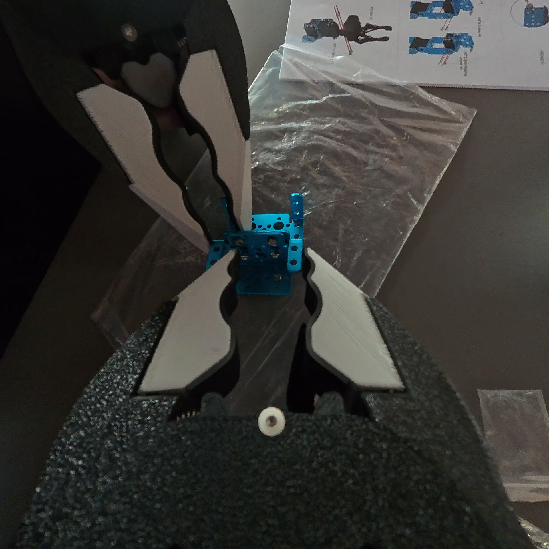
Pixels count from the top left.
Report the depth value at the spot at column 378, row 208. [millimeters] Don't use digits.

One hundred seventy-six millimetres

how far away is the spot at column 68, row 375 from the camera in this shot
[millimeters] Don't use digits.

One hundred sixty-eight millimetres

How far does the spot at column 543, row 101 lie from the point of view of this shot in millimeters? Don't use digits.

One hundred eighty-four millimetres

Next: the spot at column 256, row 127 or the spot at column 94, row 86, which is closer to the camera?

The spot at column 94, row 86

